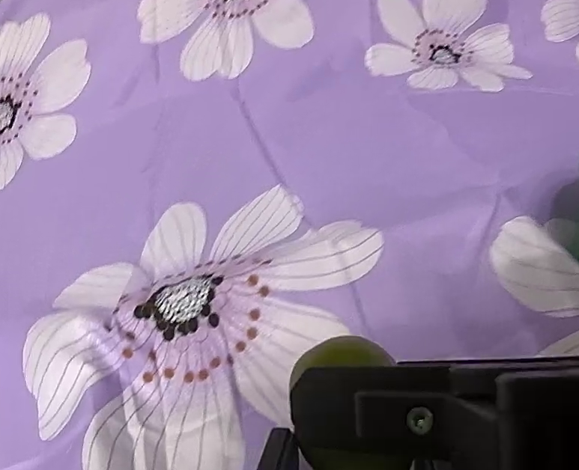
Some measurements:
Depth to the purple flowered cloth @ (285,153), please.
Roughly 41.2 cm.
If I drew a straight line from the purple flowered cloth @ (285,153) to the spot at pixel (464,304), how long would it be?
Roughly 22.4 cm.
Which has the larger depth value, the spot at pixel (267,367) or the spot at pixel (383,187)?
The spot at pixel (383,187).
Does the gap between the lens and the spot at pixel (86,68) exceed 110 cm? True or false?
False.
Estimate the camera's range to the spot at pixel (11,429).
Roughly 22.6 cm.
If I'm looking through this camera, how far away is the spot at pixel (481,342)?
Roughly 23.3 cm.
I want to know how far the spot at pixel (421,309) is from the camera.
Roughly 25.6 cm.
